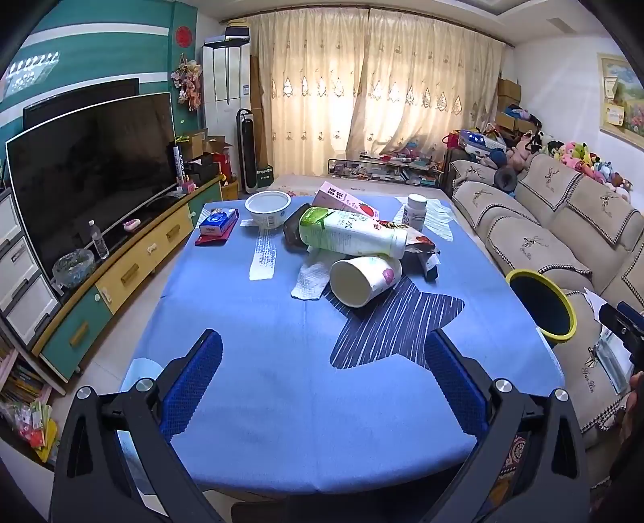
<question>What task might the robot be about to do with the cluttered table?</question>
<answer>Tidying up the table</answer>
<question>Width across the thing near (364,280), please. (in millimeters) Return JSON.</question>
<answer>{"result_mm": 59}</answer>
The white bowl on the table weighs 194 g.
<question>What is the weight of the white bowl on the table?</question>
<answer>The white bowl weighs 194 g.</answer>
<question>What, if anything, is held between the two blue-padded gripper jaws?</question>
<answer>The gripper isn't holding anything; its jaws are open and empty.</answer>
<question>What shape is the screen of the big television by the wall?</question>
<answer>Rectangular</answer>
